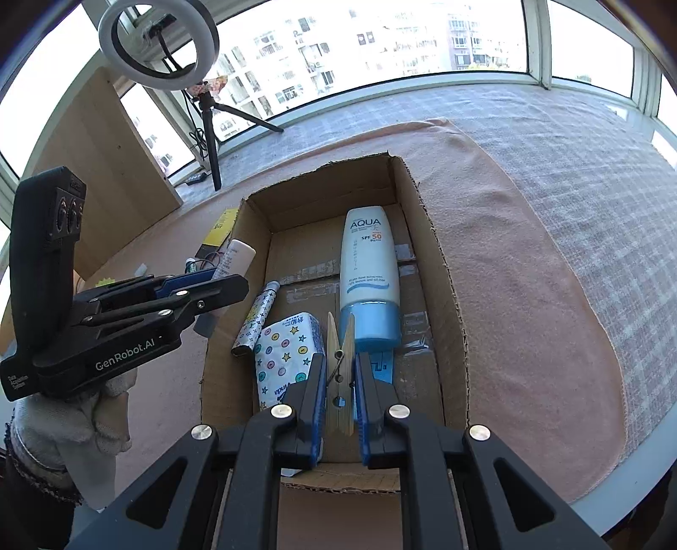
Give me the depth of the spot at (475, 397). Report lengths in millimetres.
Approximately 164 millimetres
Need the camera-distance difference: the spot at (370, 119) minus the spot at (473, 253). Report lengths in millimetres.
Approximately 185 millimetres
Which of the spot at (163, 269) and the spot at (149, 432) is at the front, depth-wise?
The spot at (149, 432)
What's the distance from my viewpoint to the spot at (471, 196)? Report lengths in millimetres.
Approximately 247 millimetres
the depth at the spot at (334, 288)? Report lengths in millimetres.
Approximately 241 millimetres
